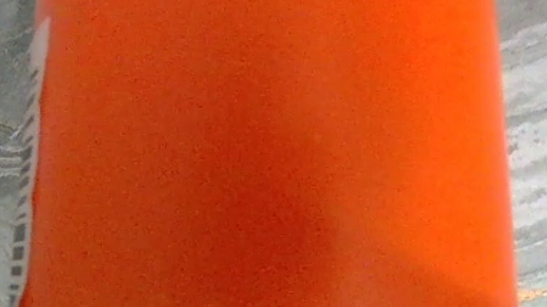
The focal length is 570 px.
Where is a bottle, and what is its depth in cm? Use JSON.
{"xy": [263, 135], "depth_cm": 5.3}
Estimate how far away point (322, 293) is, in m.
0.051
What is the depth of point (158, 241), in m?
0.052
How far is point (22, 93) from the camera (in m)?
0.134
